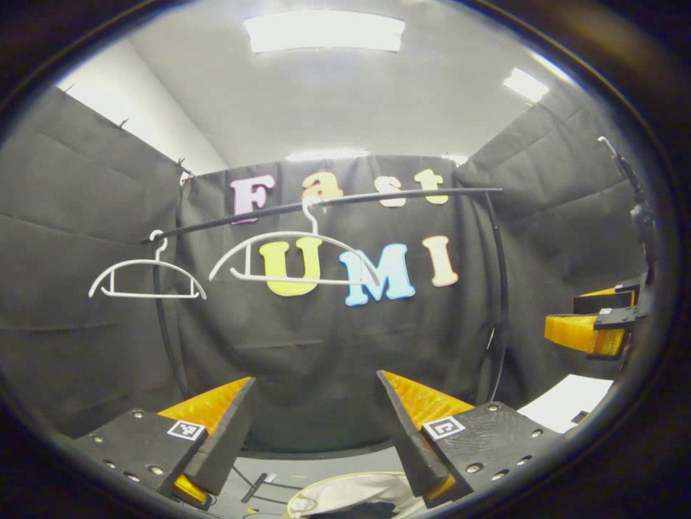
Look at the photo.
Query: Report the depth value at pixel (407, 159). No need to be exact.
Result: Pixel (407, 159) sits 130 cm from the camera.
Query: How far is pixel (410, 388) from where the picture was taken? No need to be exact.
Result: The camera sees pixel (410, 388) at a depth of 14 cm.
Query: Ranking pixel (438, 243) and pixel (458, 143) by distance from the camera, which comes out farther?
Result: Depth comparison of pixel (438, 243) and pixel (458, 143): the farther is pixel (458, 143).
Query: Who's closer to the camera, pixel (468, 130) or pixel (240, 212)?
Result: In this photo, of pixel (468, 130) and pixel (240, 212), the one closer to the camera is pixel (240, 212).
